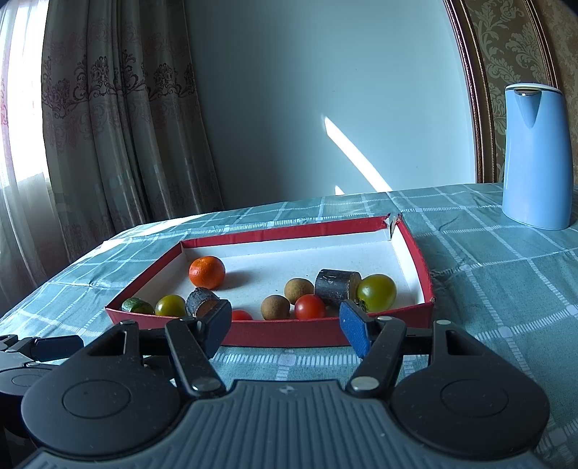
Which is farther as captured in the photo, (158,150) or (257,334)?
(158,150)

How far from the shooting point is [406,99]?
850 millimetres

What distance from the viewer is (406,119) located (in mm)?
885

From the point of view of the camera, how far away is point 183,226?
626 mm

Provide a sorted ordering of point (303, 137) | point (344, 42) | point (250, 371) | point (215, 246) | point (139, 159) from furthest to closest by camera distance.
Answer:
point (303, 137) → point (139, 159) → point (344, 42) → point (215, 246) → point (250, 371)

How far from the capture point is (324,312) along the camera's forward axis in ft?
0.73

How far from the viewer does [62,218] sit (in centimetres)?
68.0

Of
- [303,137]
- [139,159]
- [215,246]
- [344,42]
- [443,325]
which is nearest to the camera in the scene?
[443,325]

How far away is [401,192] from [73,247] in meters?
1.03

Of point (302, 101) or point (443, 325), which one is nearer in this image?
point (443, 325)

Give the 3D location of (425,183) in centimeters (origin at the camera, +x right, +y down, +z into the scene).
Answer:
(55.0, -22.5, 95.1)

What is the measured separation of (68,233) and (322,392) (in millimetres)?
1007

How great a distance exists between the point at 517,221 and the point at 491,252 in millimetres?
151

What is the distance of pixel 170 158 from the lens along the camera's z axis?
1.16 m

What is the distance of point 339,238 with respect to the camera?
0.36m

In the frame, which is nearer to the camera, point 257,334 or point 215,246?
point 257,334

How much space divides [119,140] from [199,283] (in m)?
0.87

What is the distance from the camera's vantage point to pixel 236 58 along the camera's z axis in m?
1.07

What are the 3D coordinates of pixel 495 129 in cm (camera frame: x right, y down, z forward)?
(72.2, -38.5, 66.3)

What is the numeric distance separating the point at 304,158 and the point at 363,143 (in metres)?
0.28

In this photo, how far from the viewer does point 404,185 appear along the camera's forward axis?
1.00 metres

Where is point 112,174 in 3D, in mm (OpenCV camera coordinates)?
(-643, -244, 827)

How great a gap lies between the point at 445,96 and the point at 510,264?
844 mm
